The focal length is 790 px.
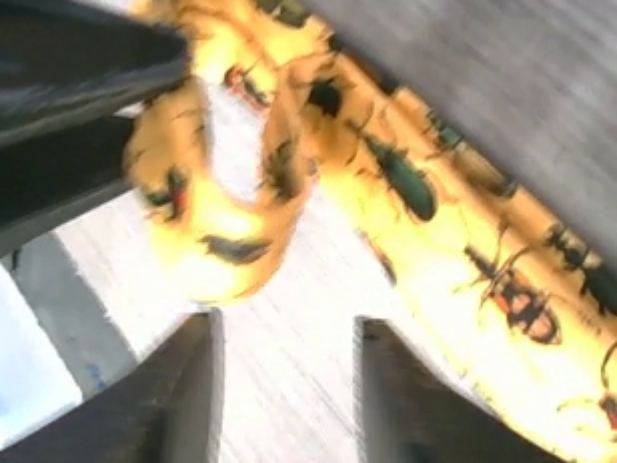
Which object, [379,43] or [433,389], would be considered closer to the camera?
[433,389]

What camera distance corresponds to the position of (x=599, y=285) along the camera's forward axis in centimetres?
15.2

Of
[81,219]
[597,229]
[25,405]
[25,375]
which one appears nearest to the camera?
[597,229]

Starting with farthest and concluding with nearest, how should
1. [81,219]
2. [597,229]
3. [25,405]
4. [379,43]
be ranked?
[25,405] > [81,219] > [379,43] > [597,229]

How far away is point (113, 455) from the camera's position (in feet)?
0.253

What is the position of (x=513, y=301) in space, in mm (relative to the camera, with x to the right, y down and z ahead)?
(42, 14, 162)

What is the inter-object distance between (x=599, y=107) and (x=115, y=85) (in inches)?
3.66

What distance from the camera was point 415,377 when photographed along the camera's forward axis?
106 millimetres

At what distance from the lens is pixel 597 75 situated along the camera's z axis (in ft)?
0.457

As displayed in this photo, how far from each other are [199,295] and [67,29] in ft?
0.206

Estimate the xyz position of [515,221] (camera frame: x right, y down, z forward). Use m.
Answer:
(0.042, -0.002, 0.161)

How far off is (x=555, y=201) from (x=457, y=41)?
0.125 ft

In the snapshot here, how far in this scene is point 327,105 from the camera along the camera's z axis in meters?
0.185

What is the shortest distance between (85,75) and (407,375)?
0.300 feet

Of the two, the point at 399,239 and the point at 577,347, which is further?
the point at 399,239

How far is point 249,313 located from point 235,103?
7.9cm

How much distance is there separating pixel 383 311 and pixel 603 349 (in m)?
0.073

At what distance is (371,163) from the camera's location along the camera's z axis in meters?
0.180

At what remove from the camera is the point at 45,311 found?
0.478m

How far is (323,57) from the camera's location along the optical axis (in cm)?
18.4

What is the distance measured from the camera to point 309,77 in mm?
184

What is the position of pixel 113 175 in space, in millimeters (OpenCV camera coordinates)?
(-45, -13, 181)

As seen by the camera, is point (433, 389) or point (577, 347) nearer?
point (433, 389)
